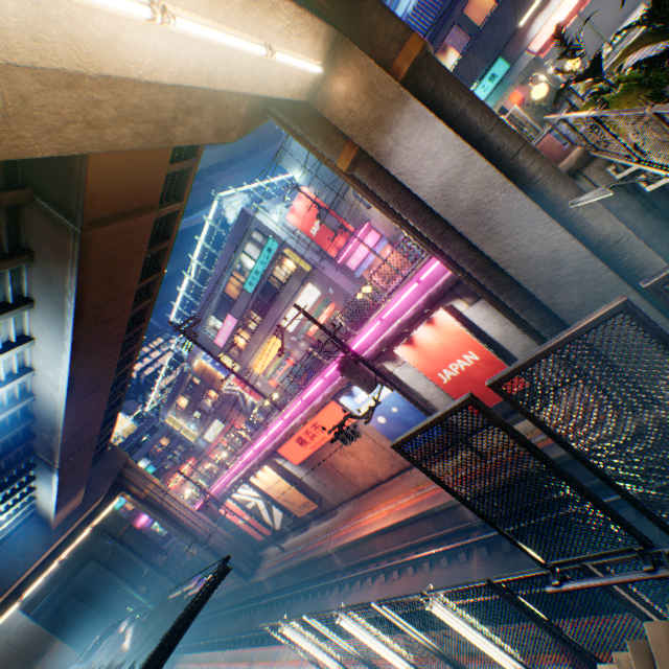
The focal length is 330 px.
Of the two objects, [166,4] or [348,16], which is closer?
[166,4]

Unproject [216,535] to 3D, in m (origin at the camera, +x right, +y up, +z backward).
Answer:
(-9.59, -16.40, -27.27)

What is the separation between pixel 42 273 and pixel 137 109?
5.64 metres

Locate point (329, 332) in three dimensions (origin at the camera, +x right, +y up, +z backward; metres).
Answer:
(-0.19, 0.06, -13.33)

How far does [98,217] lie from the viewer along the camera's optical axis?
7.21m

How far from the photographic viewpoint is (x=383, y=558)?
17.2 metres

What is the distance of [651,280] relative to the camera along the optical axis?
2.15 metres

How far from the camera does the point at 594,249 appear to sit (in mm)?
8141

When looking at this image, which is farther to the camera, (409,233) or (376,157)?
(409,233)

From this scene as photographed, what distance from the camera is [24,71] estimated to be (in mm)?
3688

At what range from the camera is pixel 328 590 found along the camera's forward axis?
18.8m

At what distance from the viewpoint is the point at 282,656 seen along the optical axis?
637 inches

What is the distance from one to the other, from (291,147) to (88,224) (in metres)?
19.8

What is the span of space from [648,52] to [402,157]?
35.4 ft

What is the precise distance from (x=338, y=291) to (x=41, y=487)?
2181 cm

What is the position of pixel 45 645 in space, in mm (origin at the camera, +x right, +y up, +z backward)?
(-22074, -23751, -25547)

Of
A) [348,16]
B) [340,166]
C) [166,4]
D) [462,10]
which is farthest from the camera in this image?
[462,10]

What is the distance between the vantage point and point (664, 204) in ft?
28.8

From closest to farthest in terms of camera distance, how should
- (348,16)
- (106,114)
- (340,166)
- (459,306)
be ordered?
1. (106,114)
2. (348,16)
3. (340,166)
4. (459,306)

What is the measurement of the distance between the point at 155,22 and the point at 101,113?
170cm

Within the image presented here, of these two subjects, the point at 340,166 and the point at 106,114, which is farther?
the point at 340,166

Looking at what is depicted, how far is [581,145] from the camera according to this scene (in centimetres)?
865

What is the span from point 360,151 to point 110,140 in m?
5.80
